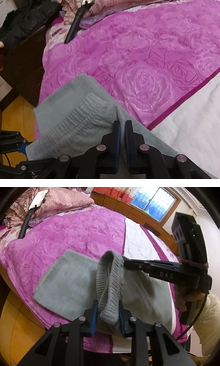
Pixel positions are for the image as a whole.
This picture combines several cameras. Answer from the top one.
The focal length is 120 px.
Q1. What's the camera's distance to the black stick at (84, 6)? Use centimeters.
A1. The black stick at (84, 6) sits about 37.6 centimeters away.

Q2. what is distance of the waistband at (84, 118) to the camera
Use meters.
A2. Maybe 0.140 meters.

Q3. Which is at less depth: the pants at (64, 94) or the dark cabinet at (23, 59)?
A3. The pants is nearer the lens.

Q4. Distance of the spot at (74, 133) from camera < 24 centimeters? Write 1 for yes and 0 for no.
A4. 1

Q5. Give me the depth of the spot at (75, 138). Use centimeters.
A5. I'd say 13.6 centimeters.

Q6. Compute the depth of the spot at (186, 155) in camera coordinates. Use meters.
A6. Estimated at 0.118 meters.

